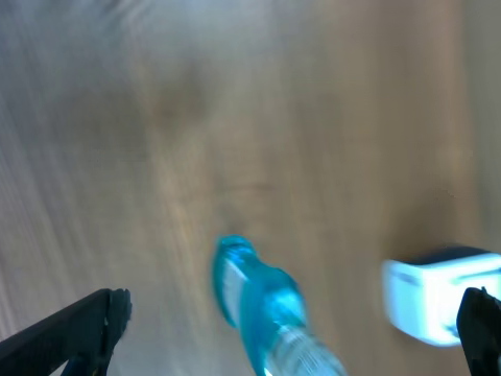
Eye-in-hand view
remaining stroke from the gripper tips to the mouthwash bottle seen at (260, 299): 10.0 centimeters.
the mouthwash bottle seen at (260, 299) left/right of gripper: Left.
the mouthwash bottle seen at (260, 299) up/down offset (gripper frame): 9.3 centimeters down.
